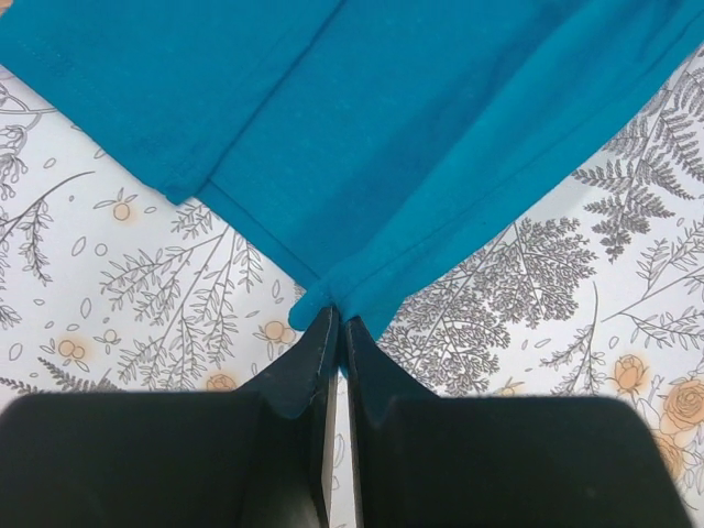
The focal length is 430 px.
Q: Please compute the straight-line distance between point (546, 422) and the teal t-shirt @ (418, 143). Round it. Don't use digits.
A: eight inches
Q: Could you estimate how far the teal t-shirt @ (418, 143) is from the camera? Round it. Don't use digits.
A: eight inches
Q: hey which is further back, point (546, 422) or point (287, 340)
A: point (287, 340)
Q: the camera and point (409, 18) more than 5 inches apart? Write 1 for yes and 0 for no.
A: 1
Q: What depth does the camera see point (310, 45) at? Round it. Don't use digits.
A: eight inches
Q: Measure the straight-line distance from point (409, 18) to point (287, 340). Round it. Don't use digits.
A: seven inches
